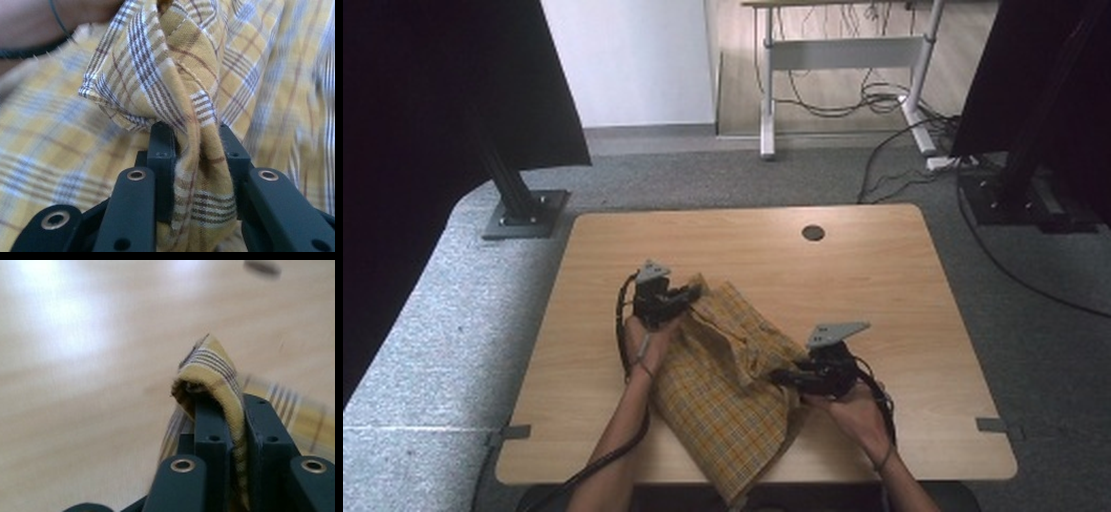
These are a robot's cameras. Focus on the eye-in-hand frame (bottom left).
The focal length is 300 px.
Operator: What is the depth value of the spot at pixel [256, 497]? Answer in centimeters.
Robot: 7.6
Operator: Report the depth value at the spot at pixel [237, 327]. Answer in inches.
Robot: 10.7
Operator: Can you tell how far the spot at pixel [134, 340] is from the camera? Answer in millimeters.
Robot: 238
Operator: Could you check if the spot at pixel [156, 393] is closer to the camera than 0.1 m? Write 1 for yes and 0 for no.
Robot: 0
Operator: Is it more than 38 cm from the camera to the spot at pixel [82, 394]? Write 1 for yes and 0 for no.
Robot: 0
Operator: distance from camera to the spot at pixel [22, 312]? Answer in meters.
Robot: 0.244
